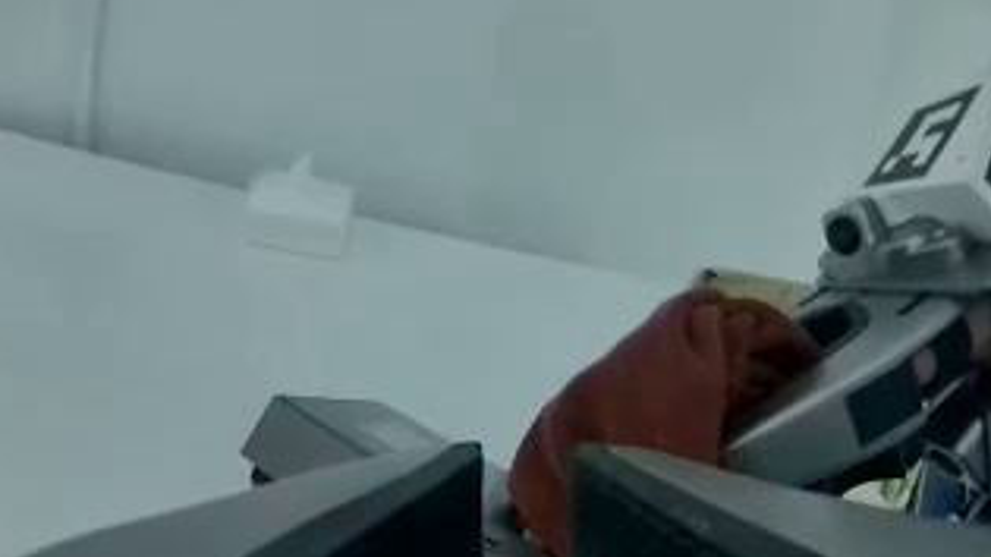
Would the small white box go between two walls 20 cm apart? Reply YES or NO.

YES

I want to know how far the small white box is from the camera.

Approximately 42.4 cm

